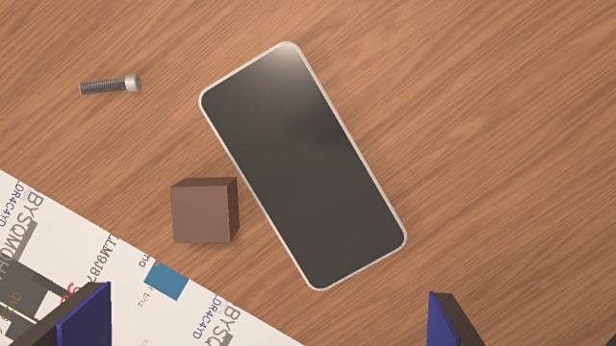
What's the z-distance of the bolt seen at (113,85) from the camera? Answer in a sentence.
I'd estimate 0.376 meters.
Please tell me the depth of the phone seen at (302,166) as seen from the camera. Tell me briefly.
0.380 meters from the camera.
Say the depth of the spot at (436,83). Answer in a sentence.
The depth is 0.376 meters.
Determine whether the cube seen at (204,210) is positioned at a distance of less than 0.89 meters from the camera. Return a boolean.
True
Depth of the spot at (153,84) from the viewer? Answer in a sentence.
It's 0.385 meters away.
